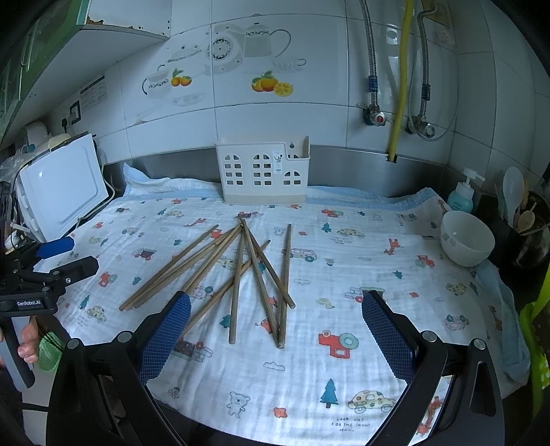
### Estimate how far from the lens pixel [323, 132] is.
463 mm

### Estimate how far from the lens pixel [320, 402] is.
149 mm

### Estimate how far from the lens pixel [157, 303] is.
250 mm

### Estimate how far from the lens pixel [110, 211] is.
475 mm

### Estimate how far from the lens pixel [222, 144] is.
385 mm

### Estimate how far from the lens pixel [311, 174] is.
507 mm

